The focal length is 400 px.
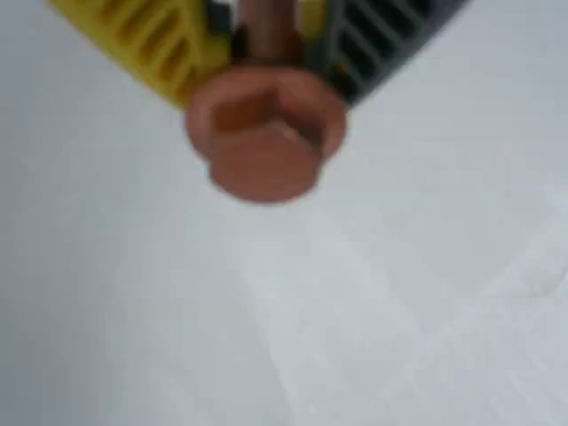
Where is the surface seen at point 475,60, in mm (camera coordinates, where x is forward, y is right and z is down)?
(232, 110, -88)

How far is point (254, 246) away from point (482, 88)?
0.163 metres

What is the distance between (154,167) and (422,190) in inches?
6.40

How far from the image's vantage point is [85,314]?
0.249m

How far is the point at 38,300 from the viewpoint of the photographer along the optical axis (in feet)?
0.810

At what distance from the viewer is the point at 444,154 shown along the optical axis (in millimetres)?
242

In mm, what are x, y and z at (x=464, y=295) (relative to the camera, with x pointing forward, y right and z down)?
(253, 114, 51)

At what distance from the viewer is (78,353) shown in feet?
0.824

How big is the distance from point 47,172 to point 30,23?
0.086 m

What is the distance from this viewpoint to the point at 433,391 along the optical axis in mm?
259

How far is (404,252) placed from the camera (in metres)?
0.249

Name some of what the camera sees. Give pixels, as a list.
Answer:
- bolt (266,143)

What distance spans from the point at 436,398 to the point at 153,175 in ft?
0.747

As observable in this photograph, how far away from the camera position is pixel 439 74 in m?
0.235

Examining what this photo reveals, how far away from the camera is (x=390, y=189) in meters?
0.245
